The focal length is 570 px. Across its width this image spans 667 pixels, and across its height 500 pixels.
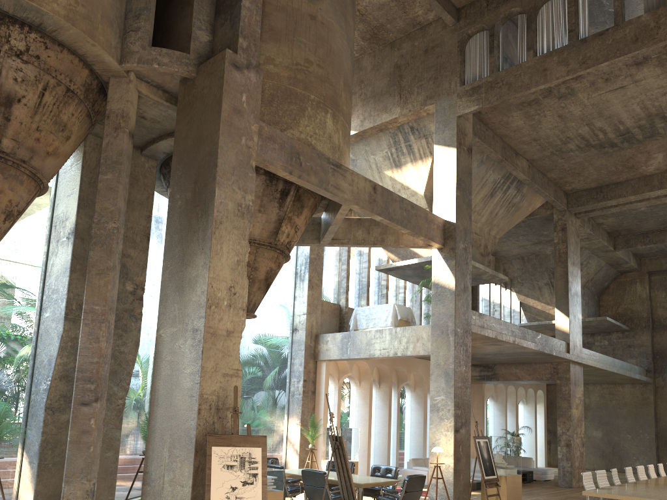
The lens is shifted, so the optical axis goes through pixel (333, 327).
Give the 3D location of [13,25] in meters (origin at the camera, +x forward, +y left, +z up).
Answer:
(6.86, 3.84, 3.62)

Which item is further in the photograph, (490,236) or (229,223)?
(490,236)

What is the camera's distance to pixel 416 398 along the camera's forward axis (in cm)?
1919

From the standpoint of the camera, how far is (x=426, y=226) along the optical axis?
12421mm

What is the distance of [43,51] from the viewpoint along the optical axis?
282 inches

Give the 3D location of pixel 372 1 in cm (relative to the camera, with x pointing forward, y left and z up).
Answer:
(1356, -92, 772)

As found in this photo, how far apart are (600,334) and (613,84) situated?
51.8 feet

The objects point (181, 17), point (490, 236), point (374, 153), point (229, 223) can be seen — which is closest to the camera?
point (229, 223)

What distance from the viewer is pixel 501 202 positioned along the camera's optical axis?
17575 millimetres

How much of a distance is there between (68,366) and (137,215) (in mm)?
2893

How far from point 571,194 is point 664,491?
1137cm

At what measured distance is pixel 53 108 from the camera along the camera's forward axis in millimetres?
7557

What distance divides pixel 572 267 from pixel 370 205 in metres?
10.4

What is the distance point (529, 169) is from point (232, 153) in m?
11.8

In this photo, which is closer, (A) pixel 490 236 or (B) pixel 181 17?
(B) pixel 181 17

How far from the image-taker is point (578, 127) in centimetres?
1460

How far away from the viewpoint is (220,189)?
23.7 feet

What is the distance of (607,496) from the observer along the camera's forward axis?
9.20 meters

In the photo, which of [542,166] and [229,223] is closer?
[229,223]

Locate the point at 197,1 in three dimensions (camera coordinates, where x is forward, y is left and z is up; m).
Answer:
(8.00, 1.91, 4.56)

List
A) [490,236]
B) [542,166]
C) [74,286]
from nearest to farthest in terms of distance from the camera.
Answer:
1. [74,286]
2. [542,166]
3. [490,236]

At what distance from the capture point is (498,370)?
63.8ft

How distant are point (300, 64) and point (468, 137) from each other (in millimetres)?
5184
